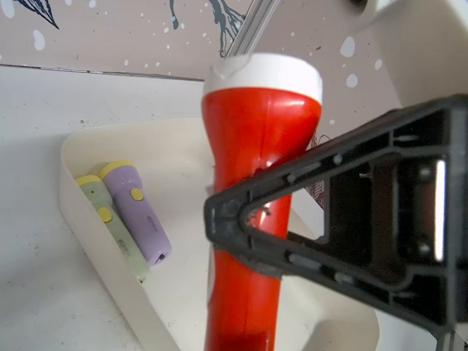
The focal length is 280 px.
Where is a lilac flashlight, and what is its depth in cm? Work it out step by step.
Pixel: (119, 176)
Edges: (112, 162), (162, 260)
Size in pixels = √((162 − 112)² + (260 − 162)²) = 110 px
Physical size ≈ 12.3 cm
Distance from the camera = focal length × physical size / size in pixels = 280 × 12.3 / 110 = 31.3 cm
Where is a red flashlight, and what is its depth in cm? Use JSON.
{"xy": [262, 100], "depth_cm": 10.0}
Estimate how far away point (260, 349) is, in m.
0.112
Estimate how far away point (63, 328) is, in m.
0.251
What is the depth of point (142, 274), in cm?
27.7
